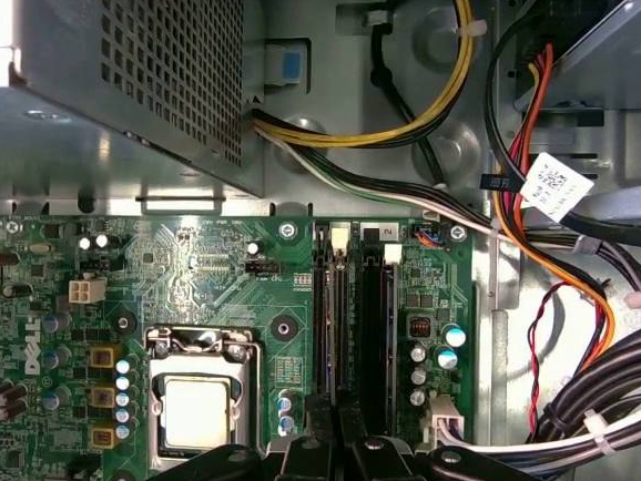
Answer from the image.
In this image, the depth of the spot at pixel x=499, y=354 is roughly 20 cm.
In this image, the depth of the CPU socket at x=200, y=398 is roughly 19 cm.
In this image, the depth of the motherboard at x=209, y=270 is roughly 20 cm.
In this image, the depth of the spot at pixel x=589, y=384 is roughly 13 cm.
